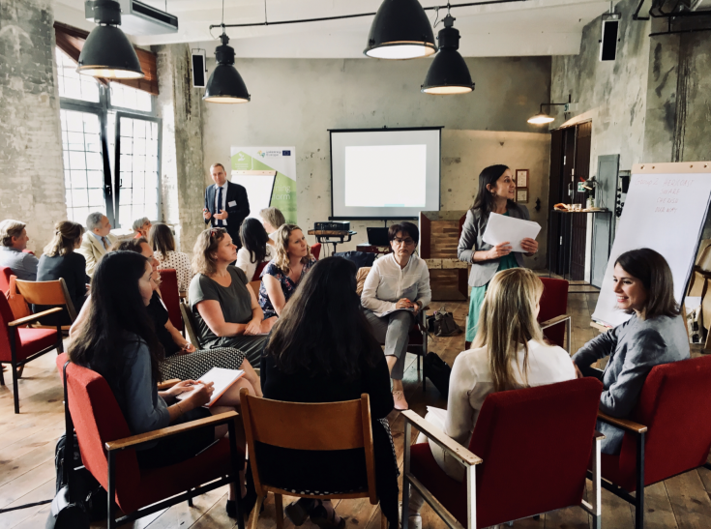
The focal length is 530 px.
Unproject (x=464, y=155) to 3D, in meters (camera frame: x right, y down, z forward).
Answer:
(1.88, -1.88, 9.16)

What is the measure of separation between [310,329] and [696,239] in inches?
94.1

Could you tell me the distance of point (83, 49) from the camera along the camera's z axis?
3779 mm

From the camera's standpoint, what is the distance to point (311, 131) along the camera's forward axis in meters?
9.32

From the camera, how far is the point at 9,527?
2256mm

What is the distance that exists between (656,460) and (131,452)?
1.79 m

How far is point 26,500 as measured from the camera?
96.9 inches

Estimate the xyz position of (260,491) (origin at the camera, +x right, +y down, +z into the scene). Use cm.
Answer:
(-32, 78, 183)

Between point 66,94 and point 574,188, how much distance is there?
23.9ft

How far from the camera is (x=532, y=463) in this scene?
5.28 ft

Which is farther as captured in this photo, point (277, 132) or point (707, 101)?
point (277, 132)

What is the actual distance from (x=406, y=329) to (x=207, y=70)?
725 centimetres

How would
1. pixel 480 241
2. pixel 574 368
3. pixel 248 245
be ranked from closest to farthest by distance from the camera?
pixel 574 368, pixel 480 241, pixel 248 245

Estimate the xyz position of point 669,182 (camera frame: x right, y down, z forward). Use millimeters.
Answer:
(1939, -507, 3289)

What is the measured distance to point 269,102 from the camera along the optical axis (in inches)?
365

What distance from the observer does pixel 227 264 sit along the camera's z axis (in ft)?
10.8

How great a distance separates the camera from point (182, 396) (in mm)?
2205

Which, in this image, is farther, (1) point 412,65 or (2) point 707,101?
(1) point 412,65

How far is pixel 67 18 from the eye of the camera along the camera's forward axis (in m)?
6.46

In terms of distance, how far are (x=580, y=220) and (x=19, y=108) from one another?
7.30m

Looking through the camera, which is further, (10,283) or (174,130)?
(174,130)

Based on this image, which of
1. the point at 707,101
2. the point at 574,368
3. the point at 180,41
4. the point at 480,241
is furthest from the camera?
the point at 180,41

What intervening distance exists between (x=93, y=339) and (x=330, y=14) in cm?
630
